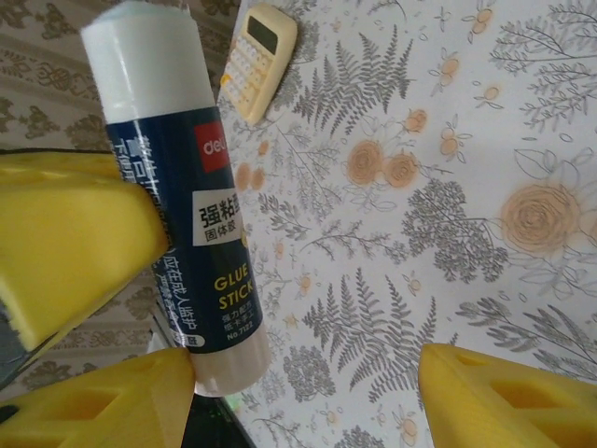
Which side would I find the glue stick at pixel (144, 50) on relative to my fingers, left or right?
left
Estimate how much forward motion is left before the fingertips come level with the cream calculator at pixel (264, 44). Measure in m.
0.429 metres
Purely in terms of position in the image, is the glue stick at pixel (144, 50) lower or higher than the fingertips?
higher
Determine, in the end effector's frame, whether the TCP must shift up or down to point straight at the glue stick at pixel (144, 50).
up
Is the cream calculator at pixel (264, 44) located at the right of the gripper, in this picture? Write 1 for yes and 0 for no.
0
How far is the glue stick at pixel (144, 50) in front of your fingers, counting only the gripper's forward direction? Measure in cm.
0.7 centimetres
